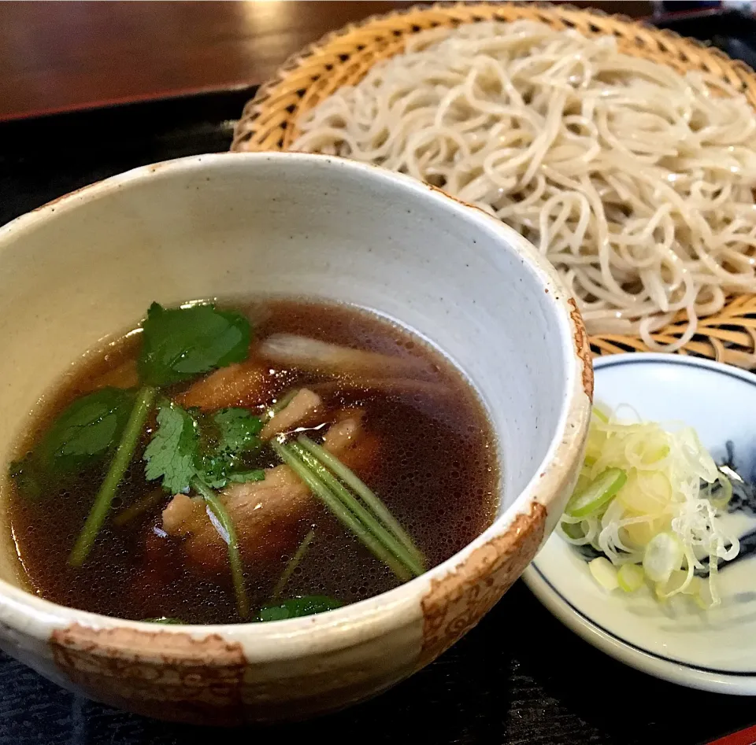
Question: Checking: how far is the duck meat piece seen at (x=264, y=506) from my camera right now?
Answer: 0.235 m.

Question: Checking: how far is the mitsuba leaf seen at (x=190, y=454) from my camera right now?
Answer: 0.243 m.

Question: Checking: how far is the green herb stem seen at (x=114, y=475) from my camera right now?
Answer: 0.239 m.

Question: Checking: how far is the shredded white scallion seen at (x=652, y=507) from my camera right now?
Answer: 0.259 m.

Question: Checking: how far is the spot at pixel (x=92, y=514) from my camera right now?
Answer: 0.232 m.

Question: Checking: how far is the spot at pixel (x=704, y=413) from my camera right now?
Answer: 0.289 m.

